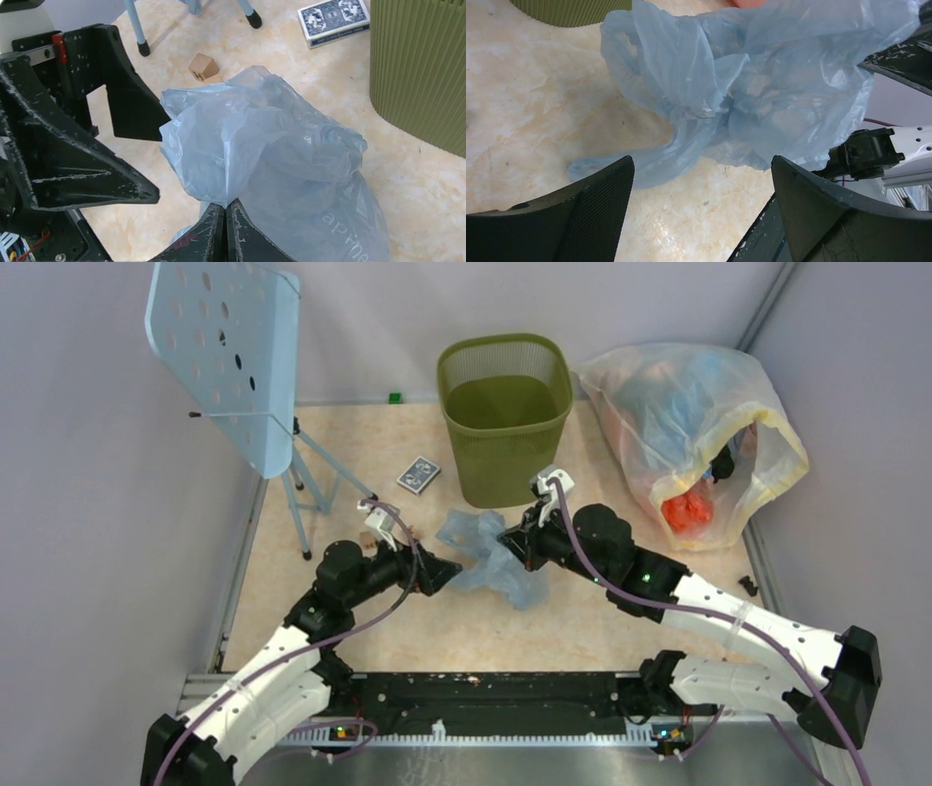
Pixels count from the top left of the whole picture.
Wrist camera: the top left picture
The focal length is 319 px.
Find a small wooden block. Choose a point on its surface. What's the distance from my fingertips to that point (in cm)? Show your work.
Where the fingertips would meet: at (226, 202), depth ≈ 14.9 cm
Small wooden block: at (203, 66), depth ≈ 47.0 cm
Forward = object depth − fingertip depth = 47.0 − 14.9 = 32.1 cm
Right of the fingertips ≈ -4.3 cm
Down from the fingertips ≈ -15.7 cm
Total distance = √(forward² + right² + down²) = √(32.1² + (-4.3)² + (-15.7)²) = 36.0 cm
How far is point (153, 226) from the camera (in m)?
0.424
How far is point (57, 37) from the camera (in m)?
0.225
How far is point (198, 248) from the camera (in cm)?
8.6
